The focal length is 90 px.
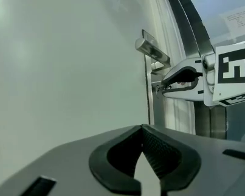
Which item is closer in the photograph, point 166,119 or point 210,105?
point 210,105

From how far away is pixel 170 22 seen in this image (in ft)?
0.986

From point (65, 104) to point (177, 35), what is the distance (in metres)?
0.478

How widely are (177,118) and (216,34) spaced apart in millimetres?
682

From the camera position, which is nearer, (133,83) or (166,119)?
(133,83)

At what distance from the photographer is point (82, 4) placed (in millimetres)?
128

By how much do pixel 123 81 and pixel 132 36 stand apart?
134 mm

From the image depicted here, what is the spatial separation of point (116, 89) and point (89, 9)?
18.3 centimetres

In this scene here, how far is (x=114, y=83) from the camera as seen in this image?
0.582ft

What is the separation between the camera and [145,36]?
240mm

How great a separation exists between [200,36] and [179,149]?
2.626ft

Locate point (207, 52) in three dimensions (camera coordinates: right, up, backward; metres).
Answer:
(0.575, 0.294, -0.412)

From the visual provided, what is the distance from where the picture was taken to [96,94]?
0.512 feet

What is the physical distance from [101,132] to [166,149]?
4.51 inches

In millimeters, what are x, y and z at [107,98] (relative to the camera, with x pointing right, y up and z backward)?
(-26, -1, -168)

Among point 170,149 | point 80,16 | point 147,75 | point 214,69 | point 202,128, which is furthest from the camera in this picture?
point 202,128

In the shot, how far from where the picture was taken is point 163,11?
290 millimetres

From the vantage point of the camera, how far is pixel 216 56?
88mm

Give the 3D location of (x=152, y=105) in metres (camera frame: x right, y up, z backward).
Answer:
(0.077, -0.022, -0.233)

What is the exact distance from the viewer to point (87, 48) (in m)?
0.146

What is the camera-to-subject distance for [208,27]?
1.177ft

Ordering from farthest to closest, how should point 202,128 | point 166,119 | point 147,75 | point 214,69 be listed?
point 202,128
point 166,119
point 147,75
point 214,69

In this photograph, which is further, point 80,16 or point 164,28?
point 164,28
